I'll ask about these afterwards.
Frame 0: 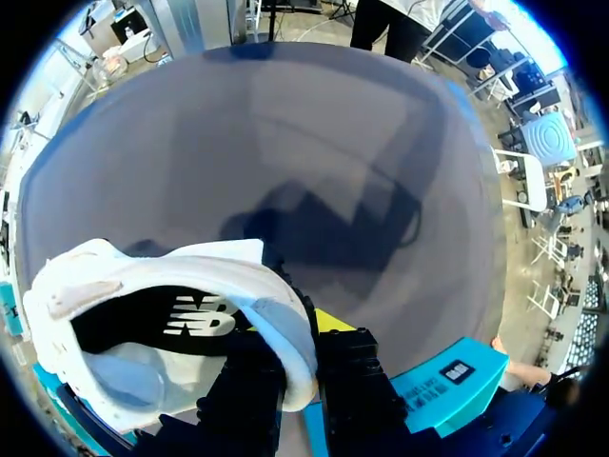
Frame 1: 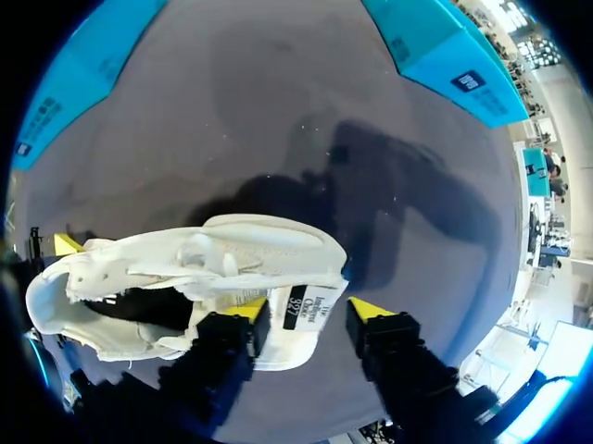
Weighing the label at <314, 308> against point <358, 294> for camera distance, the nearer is the label at <314, 308>.
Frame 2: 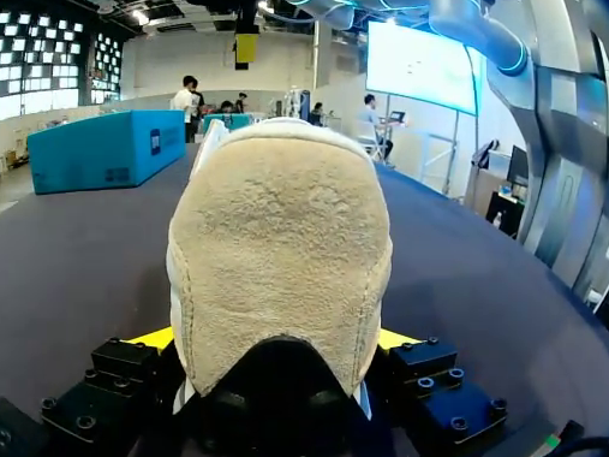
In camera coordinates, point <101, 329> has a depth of 0.11 meters.
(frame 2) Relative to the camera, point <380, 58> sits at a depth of 1.65 meters.
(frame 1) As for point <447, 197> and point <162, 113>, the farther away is point <447, 197>.
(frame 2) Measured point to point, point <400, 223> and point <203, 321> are 0.31 meters apart.
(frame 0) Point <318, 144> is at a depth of 0.25 meters.
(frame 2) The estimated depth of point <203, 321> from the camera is 0.07 meters.
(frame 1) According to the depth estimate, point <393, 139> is 0.20 meters from the camera.
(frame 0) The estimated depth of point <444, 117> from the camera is 0.31 meters.
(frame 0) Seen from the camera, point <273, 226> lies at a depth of 0.24 meters.
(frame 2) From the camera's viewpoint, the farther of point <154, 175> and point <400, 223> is point <154, 175>.
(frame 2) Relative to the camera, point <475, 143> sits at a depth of 2.60 meters.
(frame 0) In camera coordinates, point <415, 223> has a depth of 0.27 meters.
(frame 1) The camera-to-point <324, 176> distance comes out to 0.18 meters.
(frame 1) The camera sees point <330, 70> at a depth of 0.17 meters.
